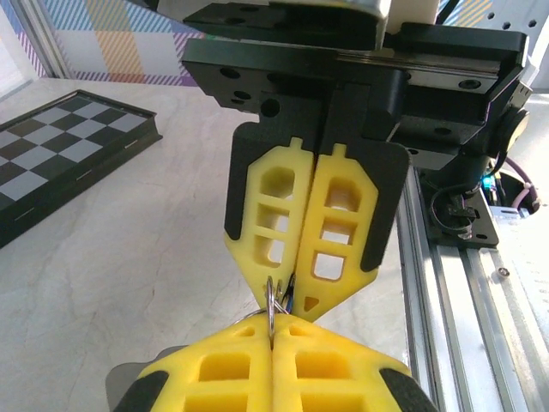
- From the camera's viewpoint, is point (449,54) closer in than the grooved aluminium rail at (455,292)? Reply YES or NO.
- YES
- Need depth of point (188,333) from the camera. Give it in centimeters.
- 29.3 centimeters
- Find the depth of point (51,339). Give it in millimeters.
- 291 millimeters
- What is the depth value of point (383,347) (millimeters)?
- 281 millimeters
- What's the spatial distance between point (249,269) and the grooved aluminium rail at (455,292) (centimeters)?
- 27.8 centimeters
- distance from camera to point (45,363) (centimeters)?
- 27.7 centimeters
